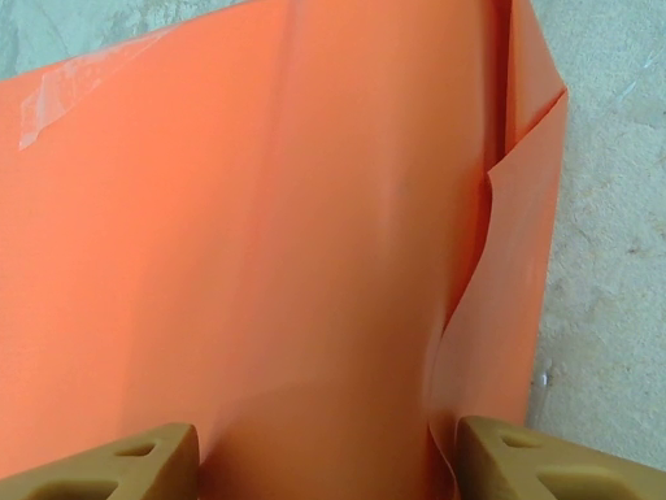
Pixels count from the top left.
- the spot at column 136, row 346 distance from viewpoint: 111mm
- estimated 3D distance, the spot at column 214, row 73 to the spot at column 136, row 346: 64mm
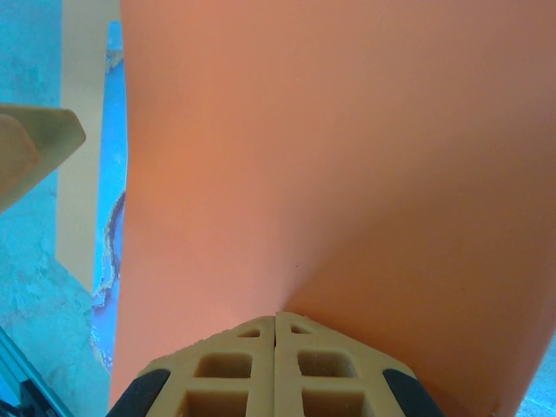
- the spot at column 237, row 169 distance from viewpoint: 100mm
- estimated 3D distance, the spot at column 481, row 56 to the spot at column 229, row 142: 64mm
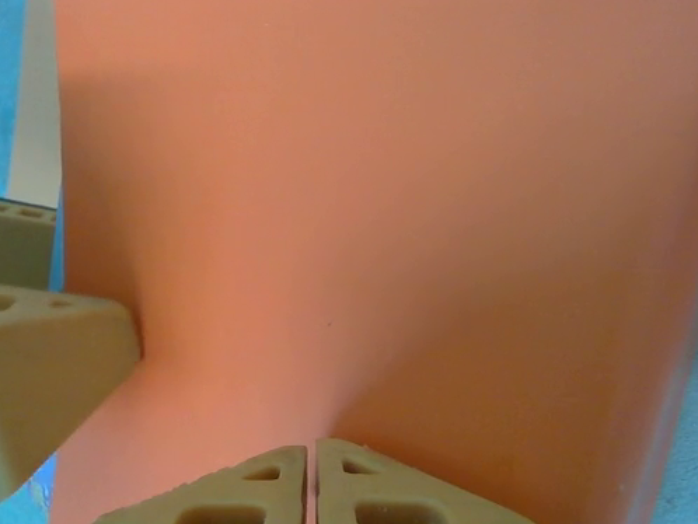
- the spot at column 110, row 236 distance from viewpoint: 121mm
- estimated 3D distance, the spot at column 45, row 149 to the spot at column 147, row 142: 241mm
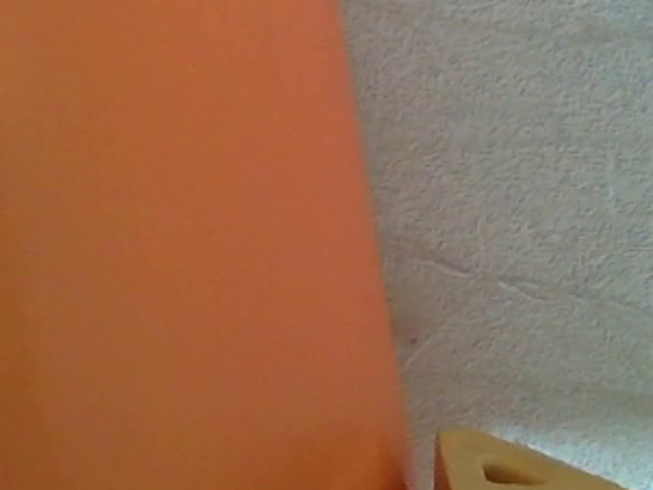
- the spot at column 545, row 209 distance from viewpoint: 102mm
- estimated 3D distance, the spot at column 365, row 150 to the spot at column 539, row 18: 26mm
